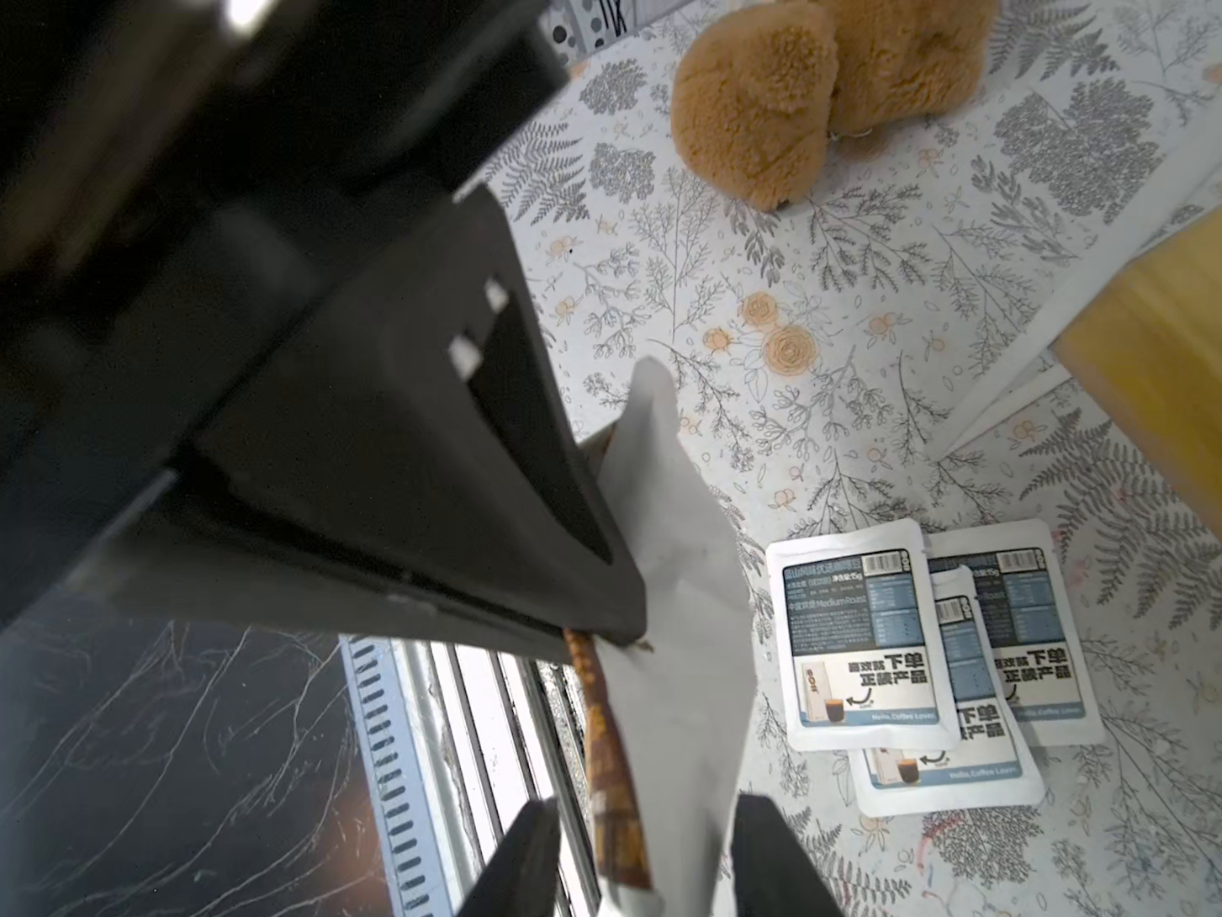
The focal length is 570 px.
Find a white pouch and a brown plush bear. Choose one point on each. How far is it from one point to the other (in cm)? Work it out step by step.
White pouch: pixel (852, 597), depth ≈ 35.2 cm
Brown plush bear: pixel (790, 71), depth ≈ 36.3 cm
Difference in the image plane ≈ 31.6 cm
Depth difference = 36.3 − 35.2 = 1.1 cm
Distance = √(difference in the image plane² + depth difference²) = √(31.6² + 1.1²) = 31.6 cm
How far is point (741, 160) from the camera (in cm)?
41.5
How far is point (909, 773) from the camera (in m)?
0.332
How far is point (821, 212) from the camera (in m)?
0.451
